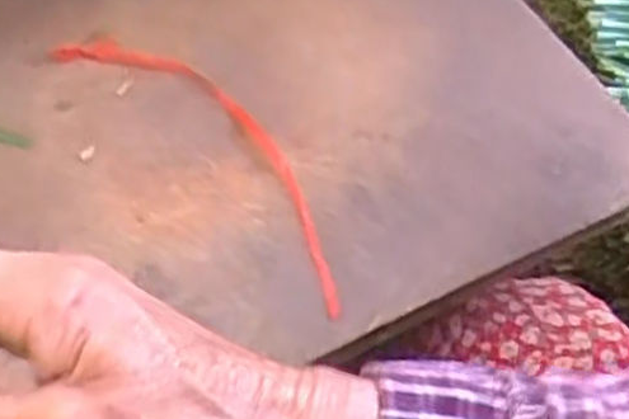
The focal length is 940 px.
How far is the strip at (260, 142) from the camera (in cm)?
58.5
